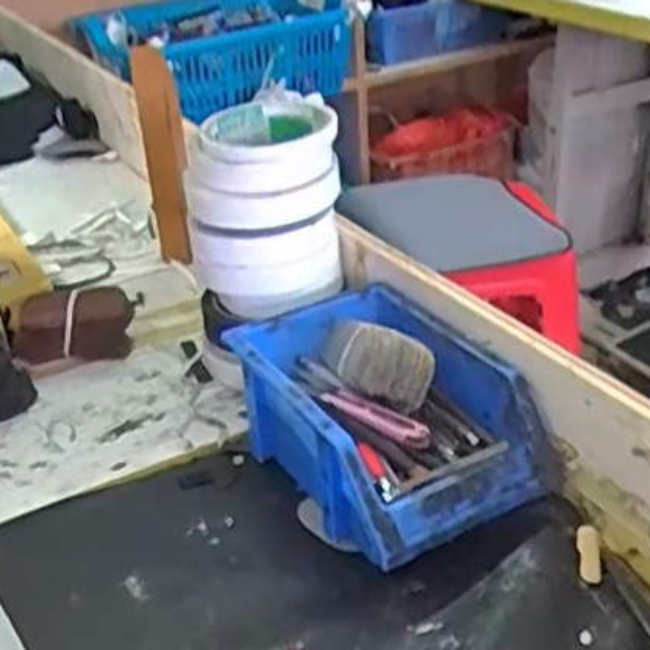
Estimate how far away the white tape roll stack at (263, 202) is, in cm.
63.5
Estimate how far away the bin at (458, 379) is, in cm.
54.9
